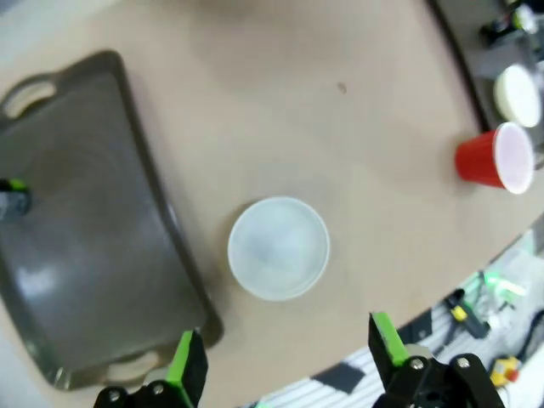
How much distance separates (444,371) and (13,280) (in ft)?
1.472

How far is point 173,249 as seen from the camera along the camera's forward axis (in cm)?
35.0

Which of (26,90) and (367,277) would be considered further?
(367,277)

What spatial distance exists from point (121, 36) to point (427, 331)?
2.711ft

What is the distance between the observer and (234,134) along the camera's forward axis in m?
0.356

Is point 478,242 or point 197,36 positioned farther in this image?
point 478,242

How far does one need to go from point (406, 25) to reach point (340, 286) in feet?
1.328

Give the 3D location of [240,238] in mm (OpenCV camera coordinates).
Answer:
(-28, 31, 344)

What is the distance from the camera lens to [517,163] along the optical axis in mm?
320

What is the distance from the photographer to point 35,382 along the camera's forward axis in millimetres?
313

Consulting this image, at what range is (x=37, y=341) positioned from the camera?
12.34 inches

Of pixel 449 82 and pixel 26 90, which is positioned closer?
pixel 26 90

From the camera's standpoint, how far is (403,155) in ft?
1.305

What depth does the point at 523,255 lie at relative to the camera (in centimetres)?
67.8

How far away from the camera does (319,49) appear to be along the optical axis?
35.9 cm

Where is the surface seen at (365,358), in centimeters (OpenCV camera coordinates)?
(23.2, 34.1, 63.0)

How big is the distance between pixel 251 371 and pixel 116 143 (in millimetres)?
345

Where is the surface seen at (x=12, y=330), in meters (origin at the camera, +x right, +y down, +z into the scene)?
(-0.354, 0.167, 0.301)

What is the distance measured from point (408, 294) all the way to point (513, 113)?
360 millimetres

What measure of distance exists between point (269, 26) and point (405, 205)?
0.996ft

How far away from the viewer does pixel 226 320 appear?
375 millimetres
